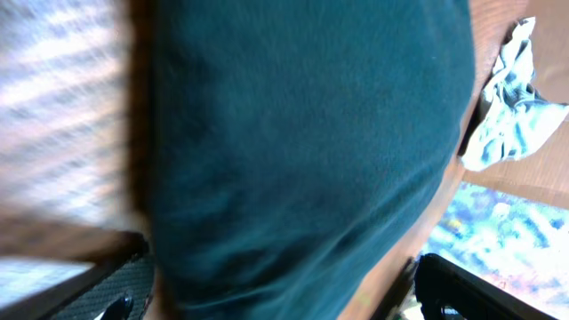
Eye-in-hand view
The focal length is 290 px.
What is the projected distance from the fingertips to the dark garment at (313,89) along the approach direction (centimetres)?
About 0.8 centimetres
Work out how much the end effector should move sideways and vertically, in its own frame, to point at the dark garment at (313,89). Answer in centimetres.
Right by 0.8 centimetres, up by 5.5 centimetres
